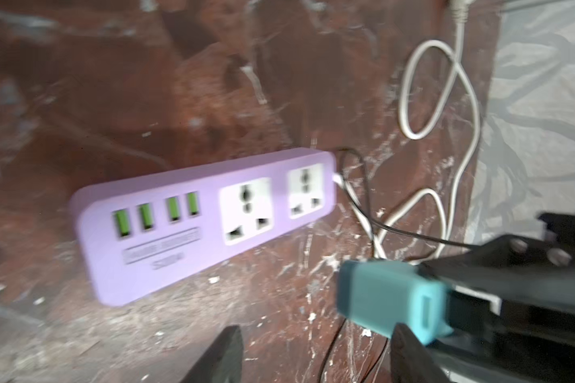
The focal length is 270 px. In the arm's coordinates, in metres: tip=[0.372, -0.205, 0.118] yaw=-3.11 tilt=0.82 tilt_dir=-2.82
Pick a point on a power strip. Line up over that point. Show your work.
Power strip: at (159, 225)
Going straight down, the gripper lands at: (208, 252)
Offset right in the picture ~ -0.021 m
Offset up in the picture ~ 0.021 m
Picture right, in the arm's axes = (cos(yaw), sin(yaw)) = (cos(-3.11), sin(-3.11)) = (-1.000, -0.032)
Picture up, in the arm's axes = (-sin(yaw), cos(yaw)) = (0.032, -1.000)
Move = offset right * picture right + offset up * picture up = -0.021 * (-1.000, -0.032) + 0.021 * (0.032, -1.000) = (0.022, -0.020) m
Target = tip + move = (0.372, -0.205) + (0.022, -0.020) = (0.394, -0.225) m
Length of the move = sqrt(0.022**2 + (-0.020)**2) = 0.030 m
Lined up before moving (within 0.02 m)? 0.030 >= 0.02, so no
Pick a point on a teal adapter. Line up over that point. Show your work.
Teal adapter: at (384, 294)
Going straight down, the gripper lands at: (208, 252)
Offset right in the picture ~ 0.039 m
Offset up in the picture ~ -0.001 m
Picture right, in the arm's axes = (cos(yaw), sin(yaw)) = (cos(-3.11), sin(-3.11)) = (-1.000, -0.032)
Picture up, in the arm's axes = (-sin(yaw), cos(yaw)) = (0.032, -1.000)
Move = offset right * picture right + offset up * picture up = 0.039 * (-1.000, -0.032) + (-0.001) * (0.032, -1.000) = (-0.039, 0.000) m
Target = tip + move = (0.372, -0.205) + (-0.039, 0.000) = (0.333, -0.205) m
Length of the move = sqrt((-0.039)**2 + 0.000**2) = 0.039 m
Lined up before moving (within 0.02 m)? 0.039 >= 0.02, so no
